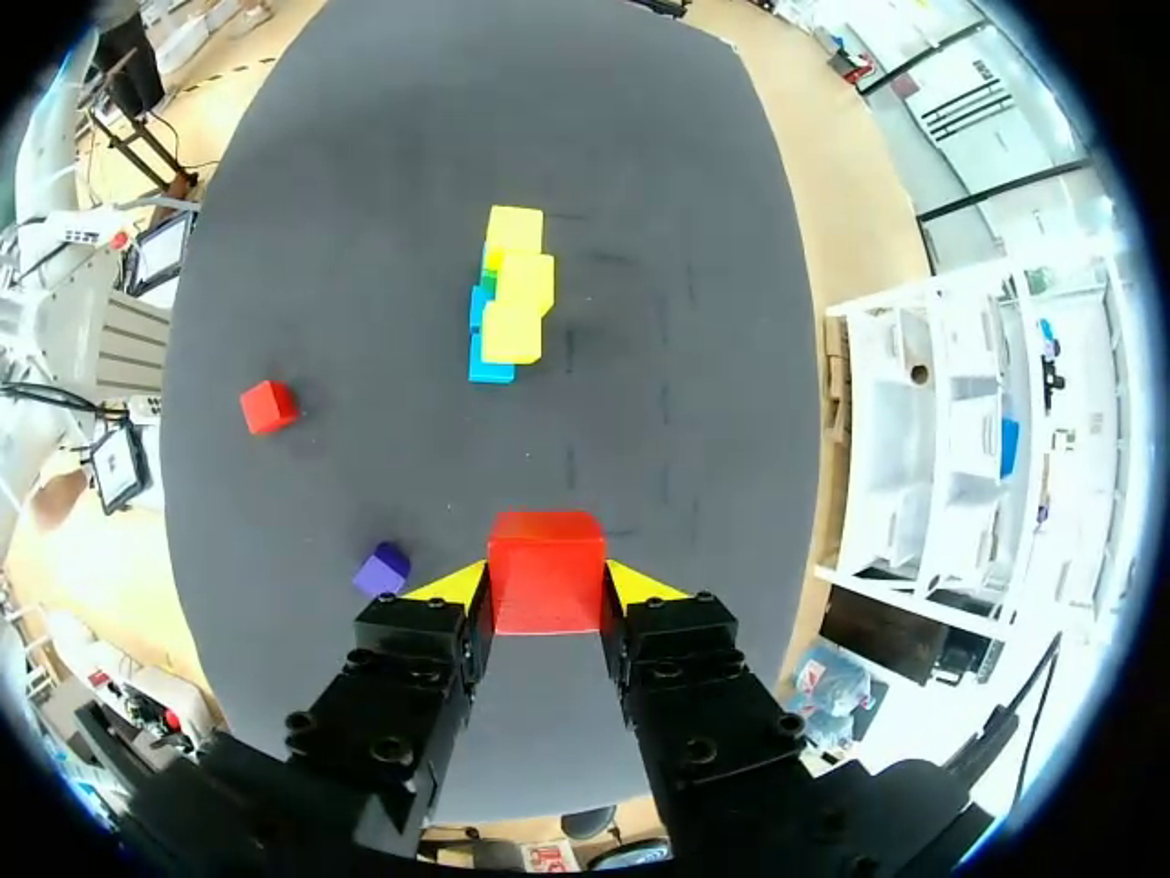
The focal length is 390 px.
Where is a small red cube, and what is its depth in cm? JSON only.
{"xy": [269, 403], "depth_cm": 21.6}
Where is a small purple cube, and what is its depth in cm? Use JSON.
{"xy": [384, 575], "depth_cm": 23.7}
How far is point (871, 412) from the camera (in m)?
1.185
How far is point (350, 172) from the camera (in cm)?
25.2
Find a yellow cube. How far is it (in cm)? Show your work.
Pixel: (509, 330)
Edge pixels: (481, 331), (540, 331)
Size in pixels = 540 − 481 = 59 px
Actual size ≈ 3.1 cm
Distance from the camera = focal length × actual size / size in pixels = 390 × 3.1 / 59 = 20.5 cm
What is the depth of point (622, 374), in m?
0.312
